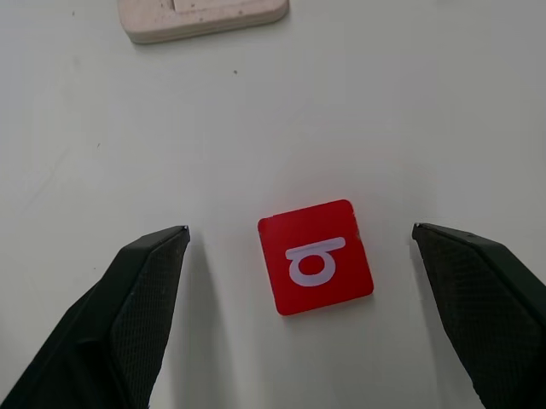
Need depth of point 476,252 from the camera.
7.3 centimeters
I need to know: is point 154,31 over 18 centimeters from the camera? (Y/N)
N
Please tell me the depth of point 107,392 as seen from the camera.
5.8 centimeters
How far from point 206,223 is point 269,220?
3.0 centimeters
Judge whether point 206,223 lies more than 6 centimeters away from the camera. (Y/N)
Y
Distance of point 132,272 from the lens?
6.8 centimeters
